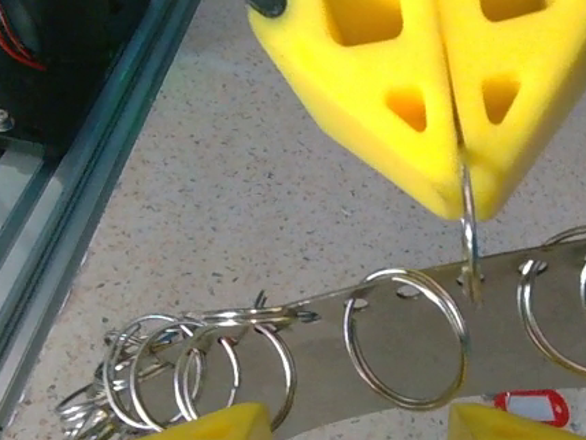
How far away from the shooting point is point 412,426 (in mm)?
266

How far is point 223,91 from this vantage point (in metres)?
0.404

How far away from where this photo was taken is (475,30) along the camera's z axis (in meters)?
0.066

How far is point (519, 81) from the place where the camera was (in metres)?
0.066

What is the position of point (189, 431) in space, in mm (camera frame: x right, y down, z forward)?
(-15, 31, 81)

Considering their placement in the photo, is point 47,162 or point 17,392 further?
point 47,162

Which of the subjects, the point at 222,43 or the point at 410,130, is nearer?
the point at 410,130

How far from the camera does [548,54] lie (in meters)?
0.064

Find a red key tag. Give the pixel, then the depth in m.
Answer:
(533, 405), 0.285 m

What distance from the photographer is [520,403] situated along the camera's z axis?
0.931ft

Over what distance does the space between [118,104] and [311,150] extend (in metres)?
0.133

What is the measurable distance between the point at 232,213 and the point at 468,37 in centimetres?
27.2

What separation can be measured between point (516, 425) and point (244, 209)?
0.270 metres

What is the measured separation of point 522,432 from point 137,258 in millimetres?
253

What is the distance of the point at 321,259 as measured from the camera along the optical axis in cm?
32.3

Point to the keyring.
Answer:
(364, 314)

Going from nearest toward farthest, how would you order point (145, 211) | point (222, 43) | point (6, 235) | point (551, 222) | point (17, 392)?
1. point (17, 392)
2. point (6, 235)
3. point (145, 211)
4. point (551, 222)
5. point (222, 43)

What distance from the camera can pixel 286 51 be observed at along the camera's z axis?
0.074 meters

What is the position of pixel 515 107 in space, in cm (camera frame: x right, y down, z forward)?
(2.9, -1.4, 6.6)
